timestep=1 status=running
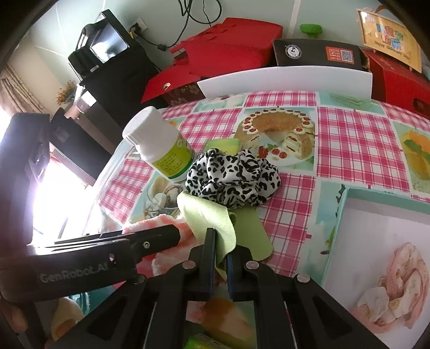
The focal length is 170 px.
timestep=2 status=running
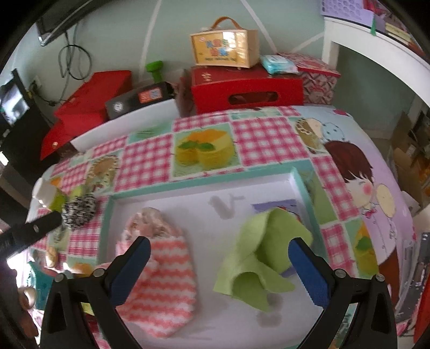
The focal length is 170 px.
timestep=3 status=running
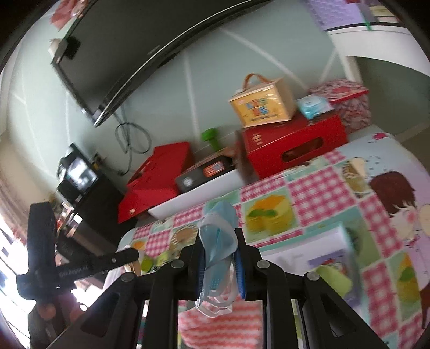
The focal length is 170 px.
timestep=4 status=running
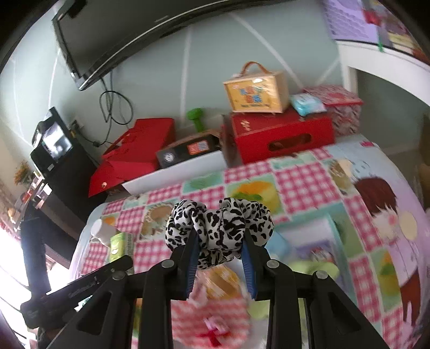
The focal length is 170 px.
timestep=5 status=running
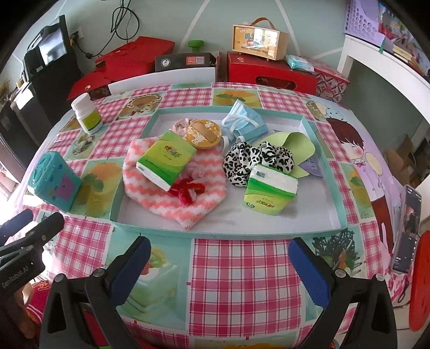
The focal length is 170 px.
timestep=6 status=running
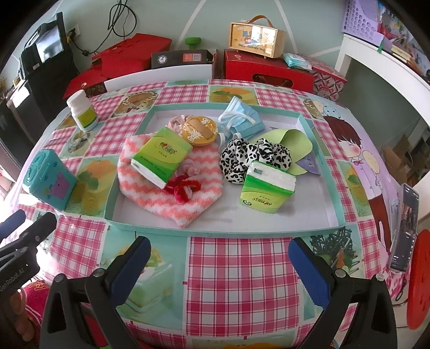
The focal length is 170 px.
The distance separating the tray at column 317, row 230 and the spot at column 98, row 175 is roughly 33cm.
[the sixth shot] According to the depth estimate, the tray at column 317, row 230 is 15cm from the camera.
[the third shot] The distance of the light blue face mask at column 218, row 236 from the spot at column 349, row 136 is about 59cm.
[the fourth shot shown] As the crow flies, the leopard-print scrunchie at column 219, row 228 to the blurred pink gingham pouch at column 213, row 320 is 18cm.
